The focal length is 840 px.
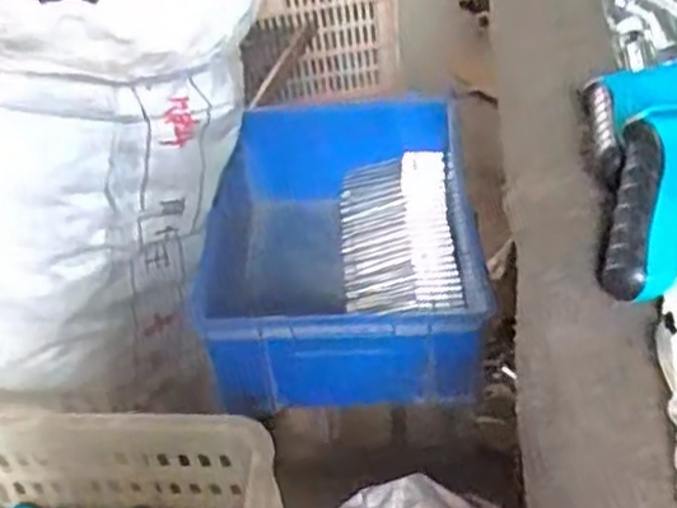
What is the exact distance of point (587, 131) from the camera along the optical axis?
1.903 ft

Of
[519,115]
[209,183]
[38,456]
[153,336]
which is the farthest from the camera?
[153,336]

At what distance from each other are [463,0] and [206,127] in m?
1.343

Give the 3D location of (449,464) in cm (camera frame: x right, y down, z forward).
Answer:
(15.0, 28.3, 110.1)

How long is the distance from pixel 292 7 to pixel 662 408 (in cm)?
137.3

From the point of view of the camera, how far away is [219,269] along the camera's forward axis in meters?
1.054

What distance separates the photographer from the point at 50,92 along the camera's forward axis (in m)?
0.784

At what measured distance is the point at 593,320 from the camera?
0.489m

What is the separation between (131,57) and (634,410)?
0.530m

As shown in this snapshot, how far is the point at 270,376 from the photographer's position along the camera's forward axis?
86.2 centimetres

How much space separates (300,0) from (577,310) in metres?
1.286

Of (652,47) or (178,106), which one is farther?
(178,106)

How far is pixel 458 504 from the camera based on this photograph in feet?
2.498

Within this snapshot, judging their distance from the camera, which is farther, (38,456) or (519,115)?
(38,456)

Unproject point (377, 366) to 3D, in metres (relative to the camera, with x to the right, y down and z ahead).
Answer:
(0.040, 0.116, 0.855)

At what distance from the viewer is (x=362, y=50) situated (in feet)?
5.885

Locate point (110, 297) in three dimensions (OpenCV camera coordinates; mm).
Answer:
(-253, 50, 940)

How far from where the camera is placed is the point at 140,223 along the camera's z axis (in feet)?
3.031

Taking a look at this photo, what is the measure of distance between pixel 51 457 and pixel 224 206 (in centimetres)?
34.5

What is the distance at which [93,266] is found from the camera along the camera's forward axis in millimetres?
924

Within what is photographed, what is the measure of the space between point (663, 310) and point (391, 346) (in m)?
0.384

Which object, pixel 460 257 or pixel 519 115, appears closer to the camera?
pixel 519 115

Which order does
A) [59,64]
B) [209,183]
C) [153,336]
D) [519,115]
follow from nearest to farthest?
[519,115], [59,64], [209,183], [153,336]
